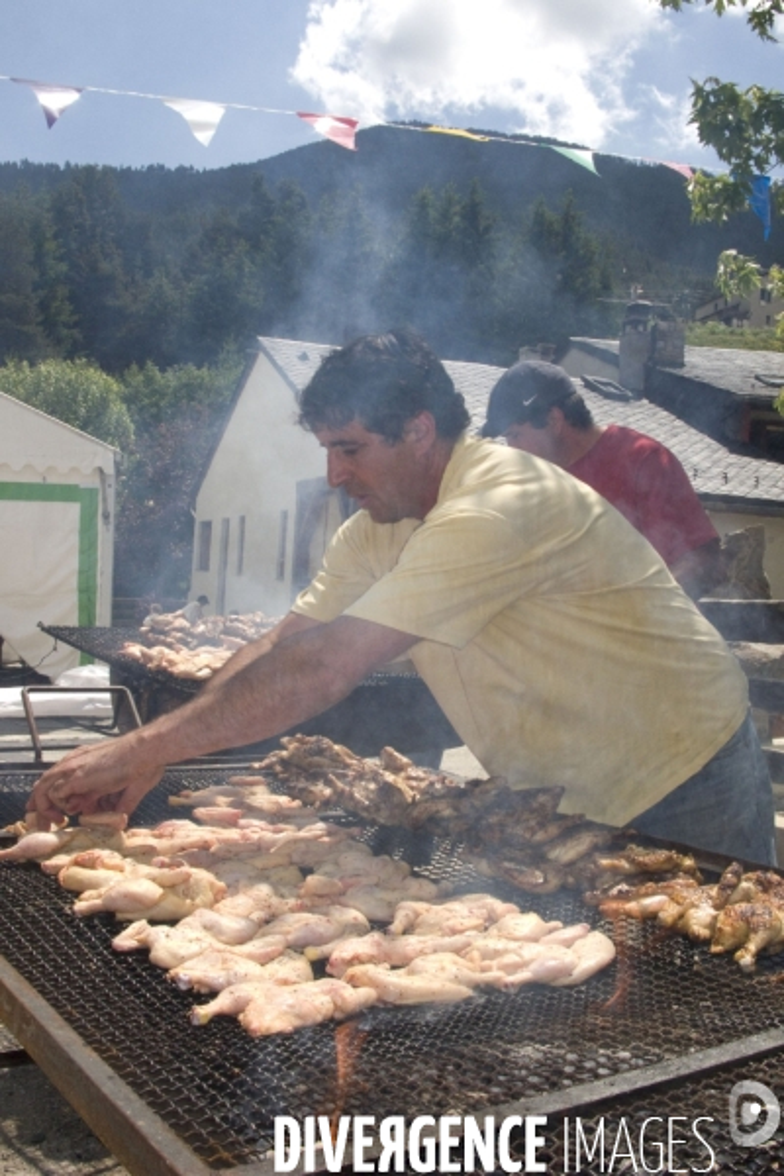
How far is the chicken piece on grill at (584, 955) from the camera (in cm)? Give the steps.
Edge pixels: (552, 985), (614, 944)
Real size ≈ 14.1 cm
Size in the image = √((614 - 552)² + (985 - 944)²) = 74 px
Focal length ≈ 1080 px
Depth = focal length · real size / size in the image = 1080 · 14.1 / 74 = 205.8 cm
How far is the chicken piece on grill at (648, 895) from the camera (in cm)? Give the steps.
Edge pixels: (584, 901), (699, 885)
Real size ≈ 25.5 cm
Size in the image = √((699 - 584)² + (901 - 885)²) = 116 px
Depth = focal length · real size / size in the image = 1080 · 25.5 / 116 = 237.4 cm
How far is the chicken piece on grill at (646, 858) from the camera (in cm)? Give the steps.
Edge pixels: (594, 858), (695, 861)
Real size ≈ 23.5 cm
Size in the image = √((695 - 594)² + (861 - 858)²) = 101 px
Depth = focal length · real size / size in the image = 1080 · 23.5 / 101 = 251.3 cm
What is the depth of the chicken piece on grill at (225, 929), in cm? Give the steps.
Edge pixels: (176, 925), (259, 929)
Real size ≈ 17.5 cm
Size in the image = √((259 - 176)² + (929 - 925)²) = 83 px
Depth = focal length · real size / size in the image = 1080 · 17.5 / 83 = 227.7 cm
